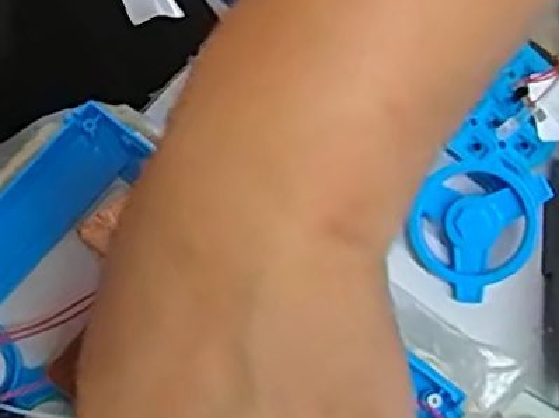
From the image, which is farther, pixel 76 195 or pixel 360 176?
pixel 76 195

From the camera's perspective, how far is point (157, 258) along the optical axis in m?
0.185

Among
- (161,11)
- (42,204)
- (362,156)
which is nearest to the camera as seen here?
(362,156)

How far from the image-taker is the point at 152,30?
40.4cm

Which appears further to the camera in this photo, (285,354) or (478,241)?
(478,241)

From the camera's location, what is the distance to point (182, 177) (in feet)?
0.603

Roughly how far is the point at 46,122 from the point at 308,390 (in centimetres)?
14.9

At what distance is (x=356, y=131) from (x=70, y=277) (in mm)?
141

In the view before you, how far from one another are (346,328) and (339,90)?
5.5 centimetres

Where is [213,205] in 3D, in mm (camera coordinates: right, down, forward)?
(-15, -1, 181)

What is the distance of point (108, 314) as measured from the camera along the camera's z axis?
19.1cm

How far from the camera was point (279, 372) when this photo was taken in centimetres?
18.3

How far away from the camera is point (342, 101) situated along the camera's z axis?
17.2 centimetres

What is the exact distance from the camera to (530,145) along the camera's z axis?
0.339 meters

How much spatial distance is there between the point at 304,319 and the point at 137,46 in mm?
249

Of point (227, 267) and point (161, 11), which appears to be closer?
point (227, 267)

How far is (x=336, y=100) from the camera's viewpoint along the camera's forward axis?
0.172m

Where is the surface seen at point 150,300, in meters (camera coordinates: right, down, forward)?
(-0.029, 0.021, 0.184)

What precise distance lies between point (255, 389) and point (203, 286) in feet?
0.085

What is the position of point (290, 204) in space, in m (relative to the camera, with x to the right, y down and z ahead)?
(0.002, -0.001, 0.178)

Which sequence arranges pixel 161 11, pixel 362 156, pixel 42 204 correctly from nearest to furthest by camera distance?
1. pixel 362 156
2. pixel 42 204
3. pixel 161 11

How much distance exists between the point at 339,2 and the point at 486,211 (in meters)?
0.163

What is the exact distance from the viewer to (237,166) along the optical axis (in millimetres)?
178
